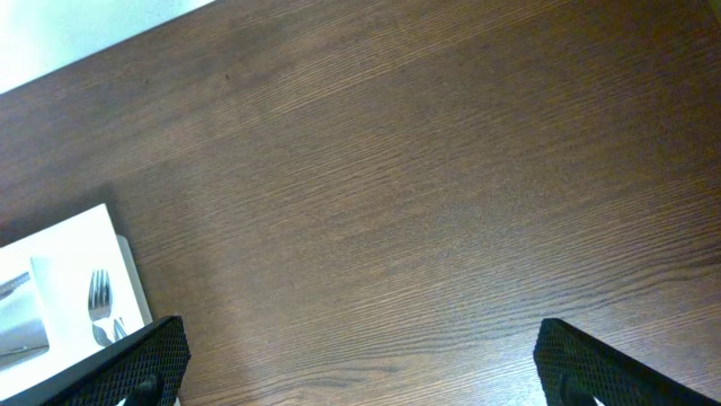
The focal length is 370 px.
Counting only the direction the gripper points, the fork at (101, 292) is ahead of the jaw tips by 21.7 centimeters.
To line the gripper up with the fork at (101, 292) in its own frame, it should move 25.6 centimeters to the left and 16.1 centimeters down.
